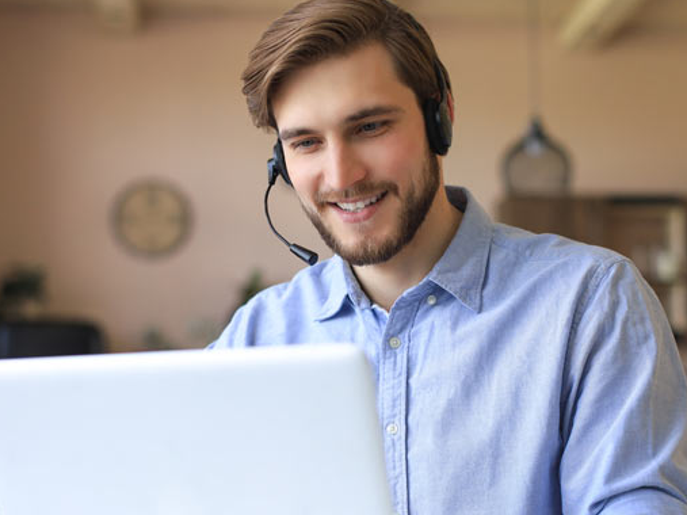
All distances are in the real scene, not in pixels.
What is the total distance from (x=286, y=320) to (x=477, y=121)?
450 cm

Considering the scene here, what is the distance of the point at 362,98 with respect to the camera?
4.49 ft

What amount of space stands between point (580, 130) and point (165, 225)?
2357mm

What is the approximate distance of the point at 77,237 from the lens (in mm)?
5583

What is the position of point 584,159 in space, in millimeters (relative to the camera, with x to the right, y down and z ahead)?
(1340, -546, 5967)

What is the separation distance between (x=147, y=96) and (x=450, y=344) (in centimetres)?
461

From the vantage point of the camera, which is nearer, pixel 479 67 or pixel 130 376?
pixel 130 376

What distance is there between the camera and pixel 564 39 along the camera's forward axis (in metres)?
5.96

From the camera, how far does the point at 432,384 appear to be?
1348 mm

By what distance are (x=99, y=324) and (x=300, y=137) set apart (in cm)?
431

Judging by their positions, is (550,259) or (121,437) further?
(550,259)

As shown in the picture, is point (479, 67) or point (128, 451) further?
point (479, 67)

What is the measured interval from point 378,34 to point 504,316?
0.40m

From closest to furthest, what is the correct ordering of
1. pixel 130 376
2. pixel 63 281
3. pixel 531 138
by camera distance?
pixel 130 376 < pixel 531 138 < pixel 63 281

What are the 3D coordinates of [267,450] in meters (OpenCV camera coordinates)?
(-0.06, 0.15, 0.83)

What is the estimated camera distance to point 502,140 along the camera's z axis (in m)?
5.88

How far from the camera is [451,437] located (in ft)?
4.29

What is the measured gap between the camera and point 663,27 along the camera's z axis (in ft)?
20.0

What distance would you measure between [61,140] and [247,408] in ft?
16.6

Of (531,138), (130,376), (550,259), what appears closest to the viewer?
(130,376)

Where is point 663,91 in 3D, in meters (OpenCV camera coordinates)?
(1.81, -0.94, 6.11)

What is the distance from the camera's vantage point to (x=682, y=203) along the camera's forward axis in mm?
5695

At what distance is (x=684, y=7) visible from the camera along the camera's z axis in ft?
19.0
